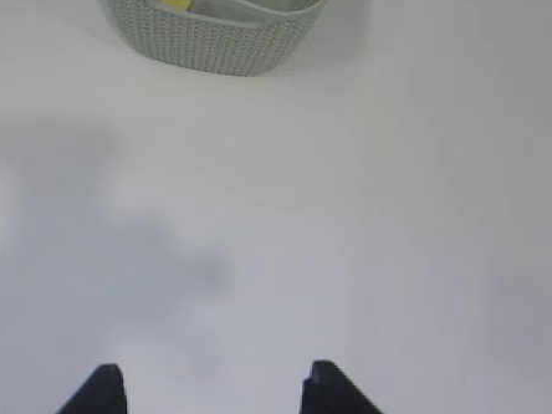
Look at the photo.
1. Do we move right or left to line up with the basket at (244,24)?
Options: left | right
right
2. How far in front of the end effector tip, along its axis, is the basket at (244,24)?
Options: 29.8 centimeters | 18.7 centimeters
29.8 centimeters
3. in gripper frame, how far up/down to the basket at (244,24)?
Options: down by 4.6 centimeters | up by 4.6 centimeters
up by 4.6 centimeters
